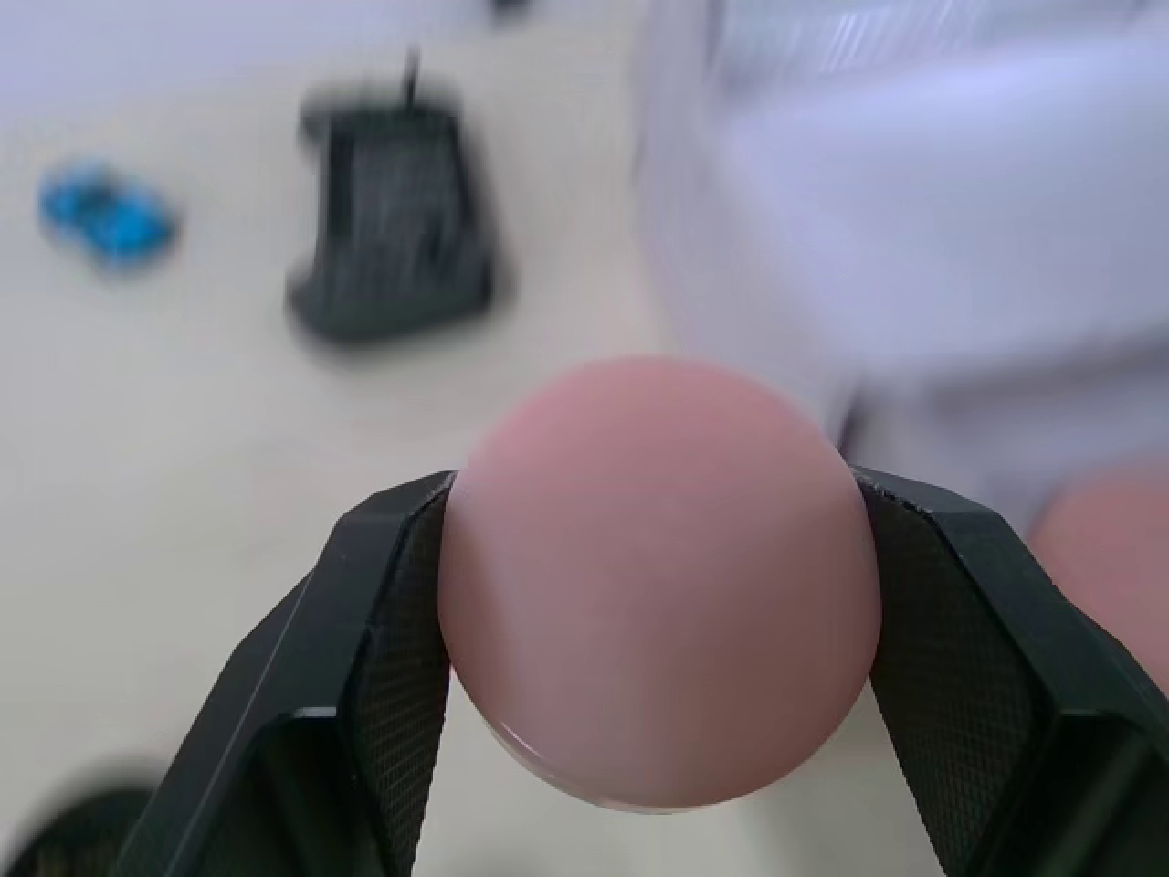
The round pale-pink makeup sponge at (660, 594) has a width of 5.0 centimeters.
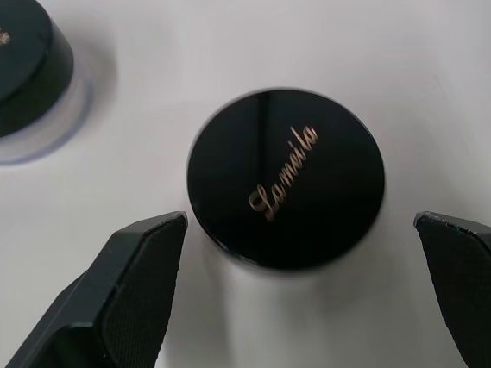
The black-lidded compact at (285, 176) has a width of 5.4 centimeters.
